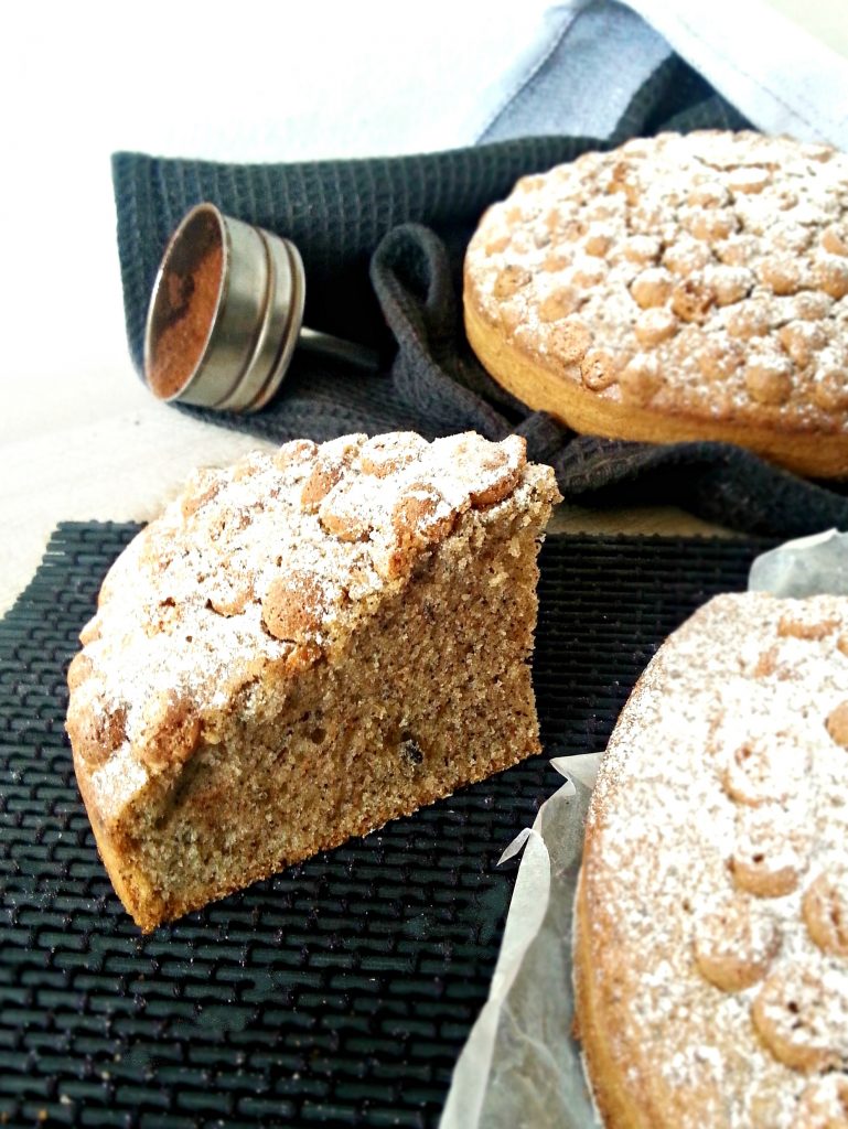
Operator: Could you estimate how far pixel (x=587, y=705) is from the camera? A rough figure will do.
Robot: about 337 mm
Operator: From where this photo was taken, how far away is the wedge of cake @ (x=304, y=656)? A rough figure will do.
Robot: about 296 mm
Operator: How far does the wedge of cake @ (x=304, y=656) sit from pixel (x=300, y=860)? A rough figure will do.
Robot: about 43 mm
